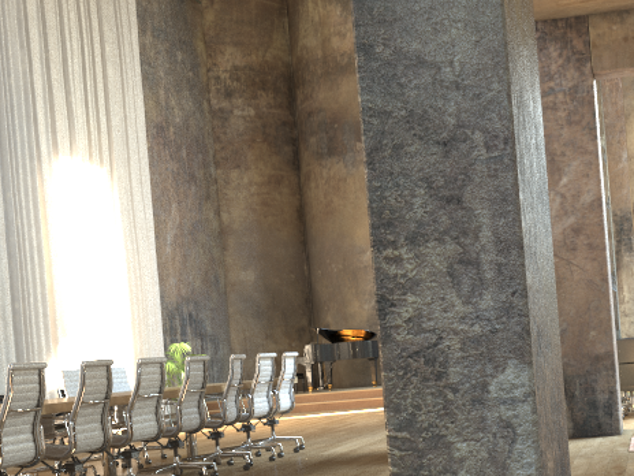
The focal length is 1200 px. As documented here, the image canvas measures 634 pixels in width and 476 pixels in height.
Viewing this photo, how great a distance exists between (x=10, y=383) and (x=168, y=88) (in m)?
17.9

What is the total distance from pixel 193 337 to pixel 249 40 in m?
7.03

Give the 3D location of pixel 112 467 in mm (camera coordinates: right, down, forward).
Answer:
(-1728, 1945, 10253)

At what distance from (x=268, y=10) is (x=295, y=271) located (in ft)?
19.0

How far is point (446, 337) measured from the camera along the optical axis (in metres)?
3.44

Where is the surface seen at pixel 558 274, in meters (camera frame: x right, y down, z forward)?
(2.22, 0.33, 10.94)

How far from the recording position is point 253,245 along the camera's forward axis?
87.2 feet

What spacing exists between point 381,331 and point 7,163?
14.9 metres

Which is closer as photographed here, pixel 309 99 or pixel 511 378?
pixel 511 378

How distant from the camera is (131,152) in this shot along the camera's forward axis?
2200 cm

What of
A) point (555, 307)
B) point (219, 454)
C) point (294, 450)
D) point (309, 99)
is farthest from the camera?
point (309, 99)

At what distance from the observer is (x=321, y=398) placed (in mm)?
23044

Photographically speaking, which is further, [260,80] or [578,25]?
[260,80]

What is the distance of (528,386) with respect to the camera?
337cm

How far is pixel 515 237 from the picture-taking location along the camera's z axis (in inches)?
134

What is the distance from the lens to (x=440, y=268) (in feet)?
11.4

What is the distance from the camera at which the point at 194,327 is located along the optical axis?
24282mm

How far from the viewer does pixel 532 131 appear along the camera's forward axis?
403cm

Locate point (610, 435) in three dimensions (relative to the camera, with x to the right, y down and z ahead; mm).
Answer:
(2676, 1796, 10689)

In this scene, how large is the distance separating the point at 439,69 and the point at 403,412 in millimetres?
994

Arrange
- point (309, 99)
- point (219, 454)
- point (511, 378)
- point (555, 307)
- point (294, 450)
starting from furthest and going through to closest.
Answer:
1. point (309, 99)
2. point (294, 450)
3. point (219, 454)
4. point (555, 307)
5. point (511, 378)

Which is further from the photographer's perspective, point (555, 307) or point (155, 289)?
point (155, 289)

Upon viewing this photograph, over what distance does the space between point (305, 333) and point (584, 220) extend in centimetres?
1657
